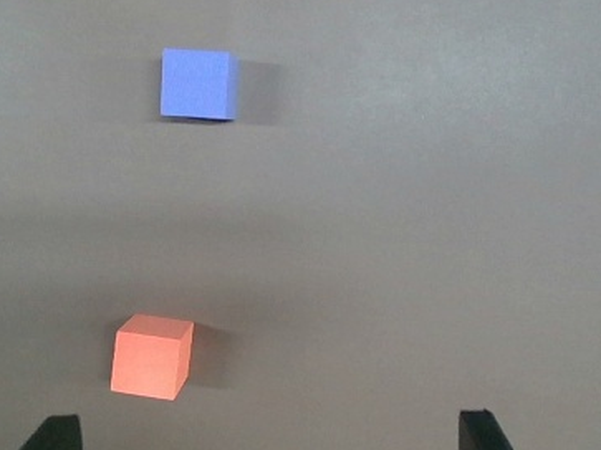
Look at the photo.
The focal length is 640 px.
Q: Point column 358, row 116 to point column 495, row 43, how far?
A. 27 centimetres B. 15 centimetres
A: B
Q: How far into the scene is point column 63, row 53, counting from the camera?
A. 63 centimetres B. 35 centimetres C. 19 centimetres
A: A
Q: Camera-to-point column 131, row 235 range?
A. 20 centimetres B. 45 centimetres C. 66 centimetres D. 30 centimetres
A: C
